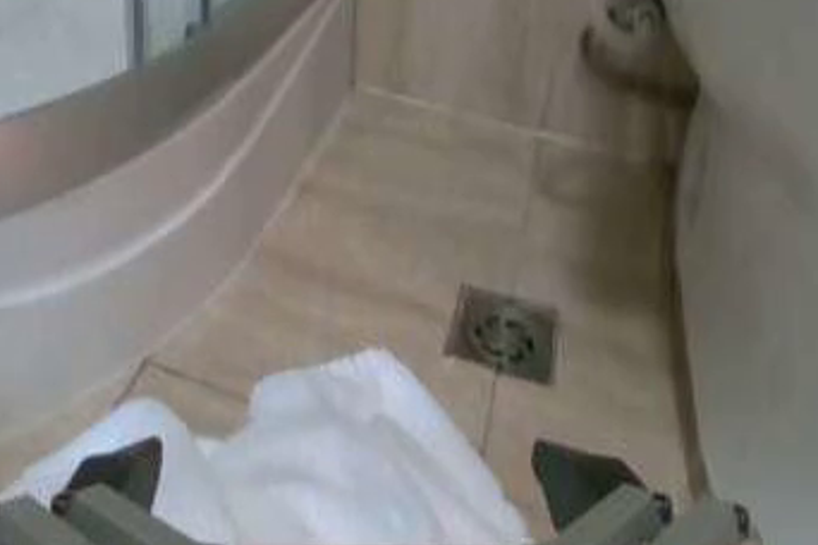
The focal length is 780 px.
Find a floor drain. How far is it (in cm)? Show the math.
Position in the image: (505, 335)
Opposite edges: (452, 320), (554, 347)
Apparent size = sqrt((554 - 452)^2 + (347 - 320)^2) = 106 px
Actual size ≈ 9.4 cm
Distance = focal length * actual size / apparent size = 780 * 9.4 / 106 = 69.2 cm
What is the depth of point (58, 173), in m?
0.578
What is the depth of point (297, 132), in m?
0.867
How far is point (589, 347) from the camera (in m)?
0.723
